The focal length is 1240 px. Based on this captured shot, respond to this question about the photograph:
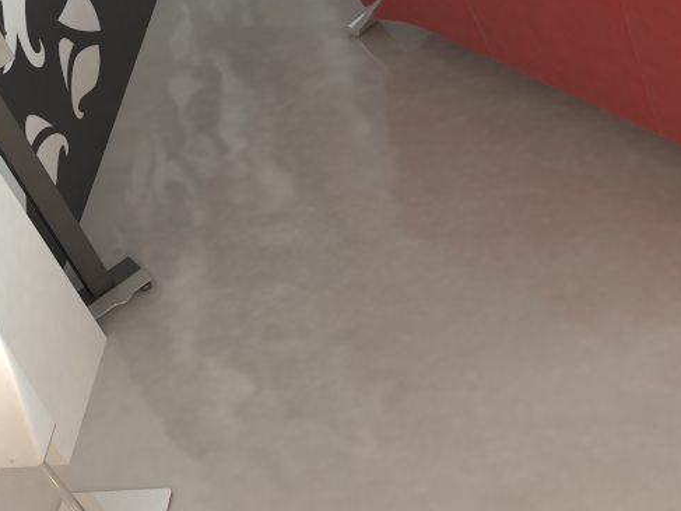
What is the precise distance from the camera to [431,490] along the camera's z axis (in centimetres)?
280

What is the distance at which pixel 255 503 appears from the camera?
2905 mm

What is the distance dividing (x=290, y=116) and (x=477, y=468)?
1458 mm

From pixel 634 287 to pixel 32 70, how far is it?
1.76 meters

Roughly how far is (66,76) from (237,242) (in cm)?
74

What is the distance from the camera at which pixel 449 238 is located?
10.9ft

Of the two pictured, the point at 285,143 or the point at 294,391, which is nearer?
the point at 294,391

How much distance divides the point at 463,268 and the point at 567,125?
22.9 inches

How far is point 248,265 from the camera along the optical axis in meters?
3.46

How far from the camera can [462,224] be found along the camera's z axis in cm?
335

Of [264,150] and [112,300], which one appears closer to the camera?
[112,300]

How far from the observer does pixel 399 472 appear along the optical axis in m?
2.85

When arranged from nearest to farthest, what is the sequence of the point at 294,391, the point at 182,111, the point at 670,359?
the point at 670,359 → the point at 294,391 → the point at 182,111

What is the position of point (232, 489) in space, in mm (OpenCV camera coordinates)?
(-254, 553, 2950)

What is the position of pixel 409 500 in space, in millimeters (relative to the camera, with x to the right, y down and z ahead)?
(154, 557, 2796)

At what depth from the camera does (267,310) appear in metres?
3.32

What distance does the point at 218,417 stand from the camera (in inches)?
123

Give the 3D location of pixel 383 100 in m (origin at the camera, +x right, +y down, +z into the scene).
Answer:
(0.13, -0.47, 3.80)

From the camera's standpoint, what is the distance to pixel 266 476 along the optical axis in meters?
2.95

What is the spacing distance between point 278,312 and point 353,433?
0.47 m

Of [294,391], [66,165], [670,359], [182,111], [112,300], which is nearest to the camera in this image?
[670,359]

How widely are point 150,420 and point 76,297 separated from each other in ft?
1.23

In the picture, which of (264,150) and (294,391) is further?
(264,150)
